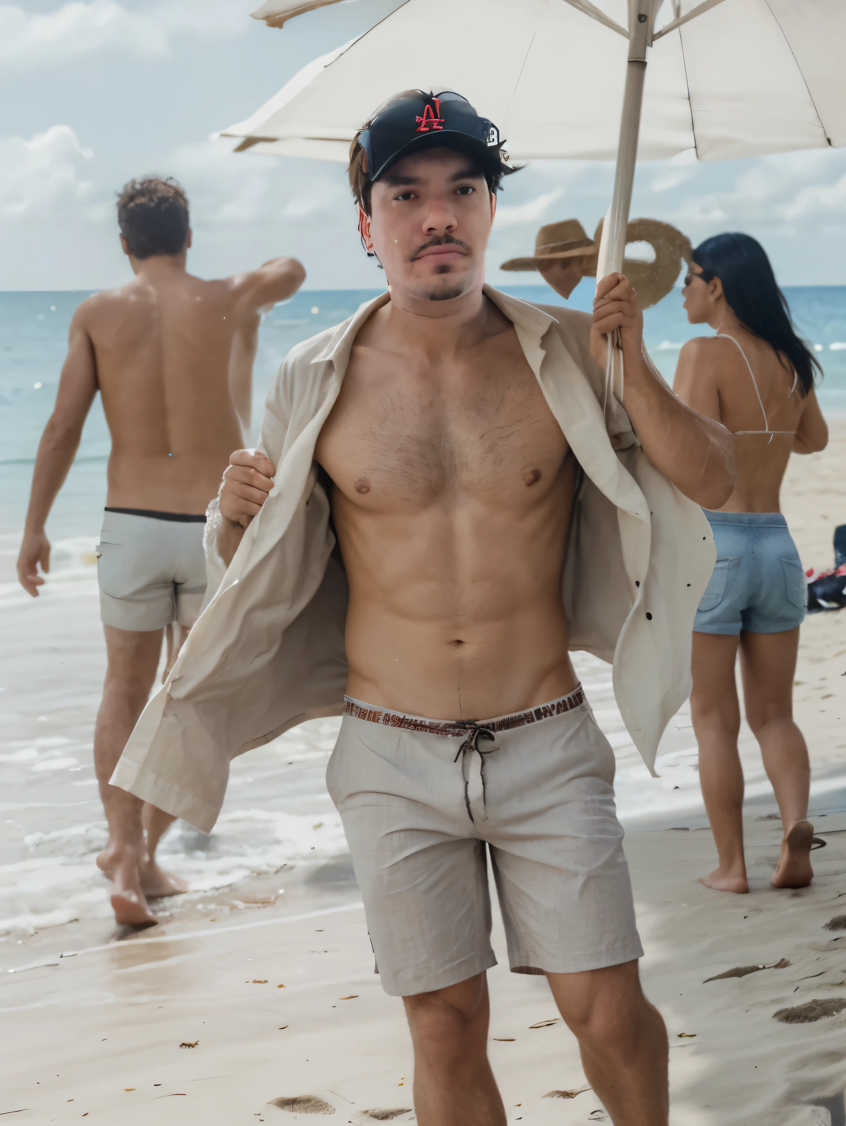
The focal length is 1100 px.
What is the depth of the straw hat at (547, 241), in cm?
333.4
